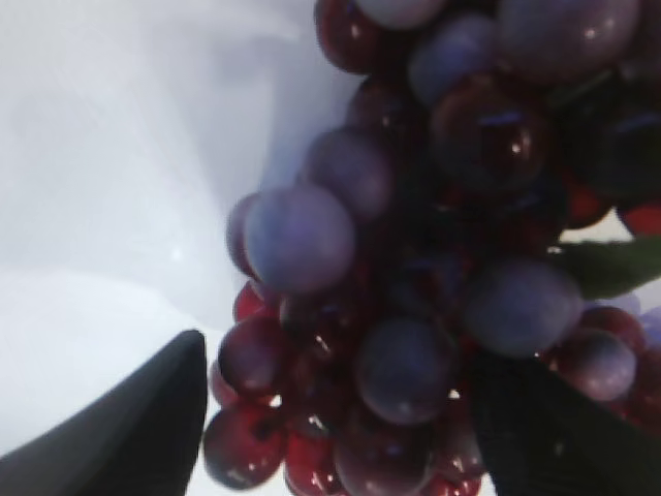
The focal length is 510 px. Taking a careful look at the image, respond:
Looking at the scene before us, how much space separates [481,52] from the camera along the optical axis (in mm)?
95

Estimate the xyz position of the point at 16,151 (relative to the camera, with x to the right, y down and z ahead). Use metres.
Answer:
(-0.087, -0.022, 0.141)

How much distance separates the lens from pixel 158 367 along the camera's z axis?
0.323 feet

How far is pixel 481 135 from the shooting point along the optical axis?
0.09 metres

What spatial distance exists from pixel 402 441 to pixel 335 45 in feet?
0.27

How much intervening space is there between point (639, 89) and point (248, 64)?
0.290 feet

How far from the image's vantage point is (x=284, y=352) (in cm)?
11.9

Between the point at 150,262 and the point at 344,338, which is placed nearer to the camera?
the point at 344,338

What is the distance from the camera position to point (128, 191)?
0.15 meters

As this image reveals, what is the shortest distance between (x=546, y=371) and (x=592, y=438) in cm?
2.2

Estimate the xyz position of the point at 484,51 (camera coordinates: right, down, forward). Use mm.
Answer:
(28, -33, 94)

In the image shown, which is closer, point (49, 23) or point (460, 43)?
point (460, 43)

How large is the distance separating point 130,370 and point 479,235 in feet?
0.43

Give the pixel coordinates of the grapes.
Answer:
(392,259)

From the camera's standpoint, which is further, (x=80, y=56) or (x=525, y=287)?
(x=80, y=56)

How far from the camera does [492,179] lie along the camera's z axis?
9.1 cm

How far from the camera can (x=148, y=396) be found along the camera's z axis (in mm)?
88

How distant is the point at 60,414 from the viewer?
0.18m
